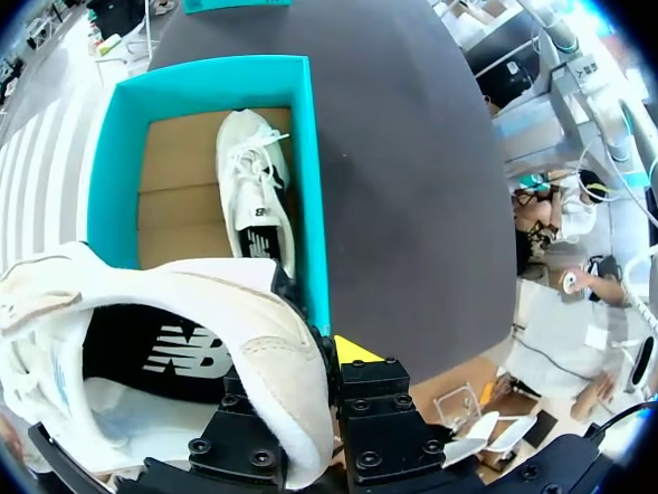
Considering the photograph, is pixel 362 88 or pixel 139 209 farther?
pixel 362 88

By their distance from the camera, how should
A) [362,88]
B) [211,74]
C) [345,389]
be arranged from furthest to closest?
[362,88], [211,74], [345,389]

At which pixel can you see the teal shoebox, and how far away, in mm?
(310, 173), 264 mm

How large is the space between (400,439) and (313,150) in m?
0.266

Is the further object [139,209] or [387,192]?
[387,192]

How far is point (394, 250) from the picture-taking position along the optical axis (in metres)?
0.436

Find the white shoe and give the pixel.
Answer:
[275, 342]

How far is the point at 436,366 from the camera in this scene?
468mm

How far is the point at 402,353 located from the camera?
0.440m

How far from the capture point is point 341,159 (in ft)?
1.349

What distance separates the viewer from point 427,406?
1387 millimetres

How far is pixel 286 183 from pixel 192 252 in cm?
18.5

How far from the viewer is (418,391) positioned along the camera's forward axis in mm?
1359

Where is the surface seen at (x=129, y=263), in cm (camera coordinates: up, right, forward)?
(-2.5, -31.1, 27.1)

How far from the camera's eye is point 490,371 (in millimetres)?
1608

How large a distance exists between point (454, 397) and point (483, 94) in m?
2.802

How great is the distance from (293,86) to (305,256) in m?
0.273

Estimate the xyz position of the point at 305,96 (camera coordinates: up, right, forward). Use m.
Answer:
(0.189, -0.027, 0.254)

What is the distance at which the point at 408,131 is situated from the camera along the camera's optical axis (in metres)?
0.456
